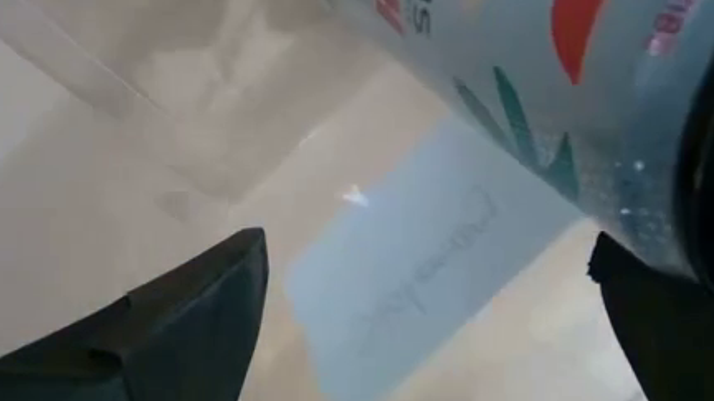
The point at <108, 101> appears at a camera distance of 181 mm.
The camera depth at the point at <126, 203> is 200 mm.
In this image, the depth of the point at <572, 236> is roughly 283 mm.
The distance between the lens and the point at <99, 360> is 63 mm.
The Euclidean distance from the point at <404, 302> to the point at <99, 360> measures 214 mm.
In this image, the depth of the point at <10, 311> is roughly 207 mm.
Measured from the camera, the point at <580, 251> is 291 mm away.
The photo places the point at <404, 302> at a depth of 268 mm.
